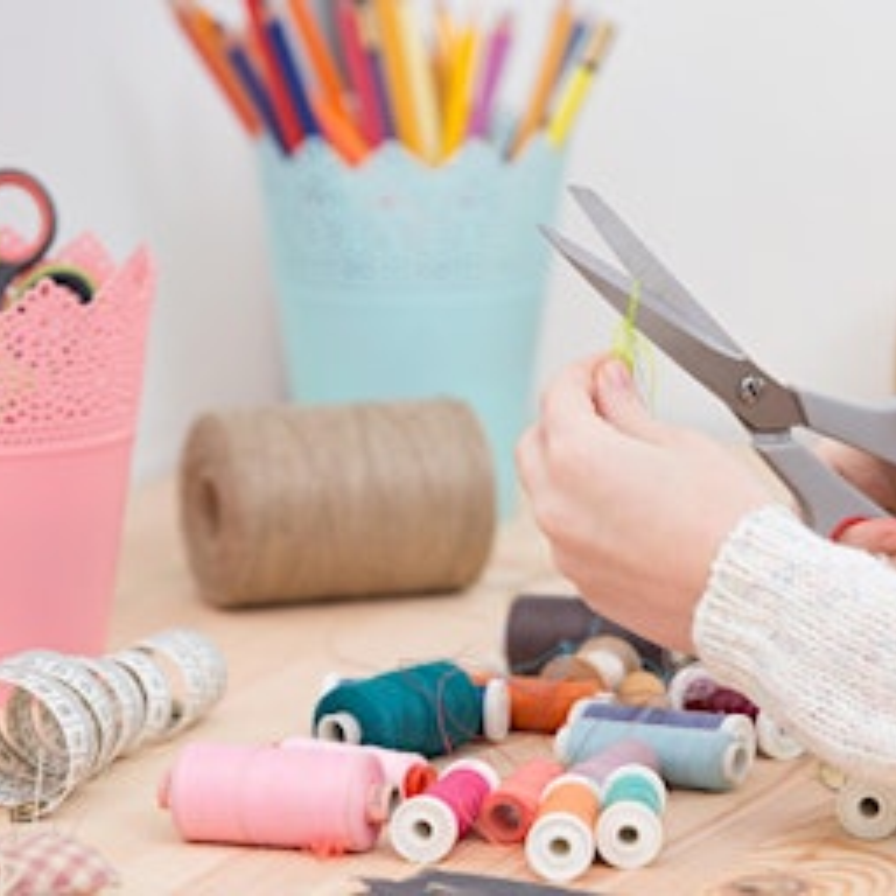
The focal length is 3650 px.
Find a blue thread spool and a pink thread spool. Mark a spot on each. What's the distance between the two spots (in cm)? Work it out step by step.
Blue thread spool: at (411, 708), depth ~ 115.3 cm
Pink thread spool: at (278, 796), depth ~ 107.1 cm
Gap across the image ~ 4.0 cm
Depth gap = 115.3 - 107.1 = 8.2 cm
Distance = sqrt(gap across the image**2 + depth gap**2) = sqrt(4.0**2 + 8.2**2) = 9.1 cm
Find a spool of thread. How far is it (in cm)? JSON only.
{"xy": [337, 502], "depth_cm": 136.1}
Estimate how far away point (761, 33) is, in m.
1.646
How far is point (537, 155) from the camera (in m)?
1.520
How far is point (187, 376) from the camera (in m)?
1.630
